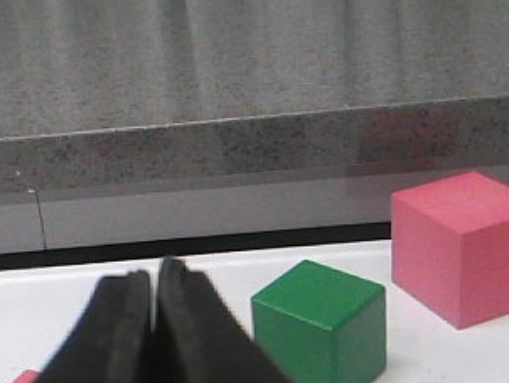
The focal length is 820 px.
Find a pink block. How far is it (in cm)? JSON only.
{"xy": [471, 235], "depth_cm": 43.7}
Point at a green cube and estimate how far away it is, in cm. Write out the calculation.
Position in the image: (321, 316)
Opposite edges: (282, 275), (377, 376)
Size in the image = √((377 - 282)² + (376 - 275)²) = 139 px
True size ≈ 6.8 cm
Distance from the camera = focal length · true size / size in the image = 820 · 6.8 / 139 = 40.1 cm
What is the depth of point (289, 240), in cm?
57.2
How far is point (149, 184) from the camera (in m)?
0.546
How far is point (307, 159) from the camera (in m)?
0.536
